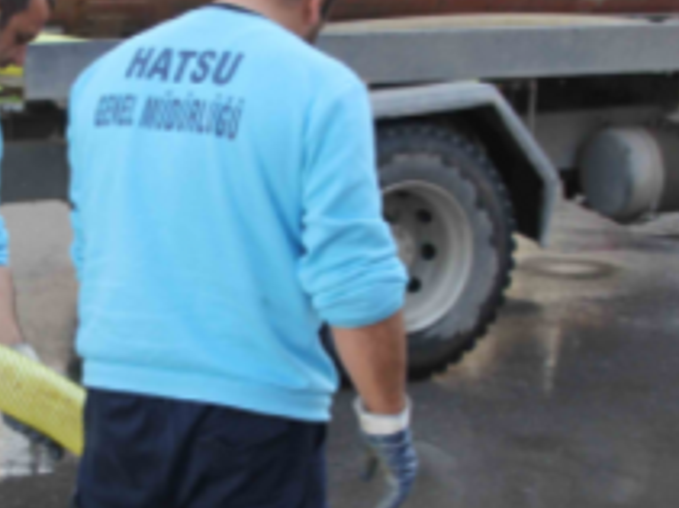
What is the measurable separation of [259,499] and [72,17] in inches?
152

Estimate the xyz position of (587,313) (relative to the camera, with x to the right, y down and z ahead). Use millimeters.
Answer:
(1184, 285, 8206)

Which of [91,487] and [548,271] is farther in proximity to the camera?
[548,271]

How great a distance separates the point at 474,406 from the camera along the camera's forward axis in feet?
21.5

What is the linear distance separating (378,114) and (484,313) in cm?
96

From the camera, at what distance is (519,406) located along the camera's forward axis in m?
6.59

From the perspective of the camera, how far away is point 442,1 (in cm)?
720

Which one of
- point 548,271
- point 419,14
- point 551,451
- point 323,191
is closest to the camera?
point 323,191

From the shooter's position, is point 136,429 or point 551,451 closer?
point 136,429

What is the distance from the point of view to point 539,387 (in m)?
6.88

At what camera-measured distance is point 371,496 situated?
213 inches

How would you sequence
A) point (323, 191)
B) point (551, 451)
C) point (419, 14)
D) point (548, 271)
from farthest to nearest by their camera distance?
point (548, 271) → point (419, 14) → point (551, 451) → point (323, 191)

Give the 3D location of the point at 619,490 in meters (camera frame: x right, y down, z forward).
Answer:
(0.92, 0.78, 5.63)

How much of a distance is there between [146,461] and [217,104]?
64 cm

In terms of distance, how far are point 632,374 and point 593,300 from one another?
55.3 inches

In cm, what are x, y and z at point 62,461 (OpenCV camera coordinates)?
(-93, 70, 564)

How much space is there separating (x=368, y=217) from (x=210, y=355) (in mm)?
362

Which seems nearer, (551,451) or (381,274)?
(381,274)

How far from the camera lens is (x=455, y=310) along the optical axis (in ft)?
22.5

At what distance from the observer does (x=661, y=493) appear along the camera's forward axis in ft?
18.4

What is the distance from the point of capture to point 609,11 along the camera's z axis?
772cm

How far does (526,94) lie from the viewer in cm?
775

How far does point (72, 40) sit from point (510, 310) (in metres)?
2.81
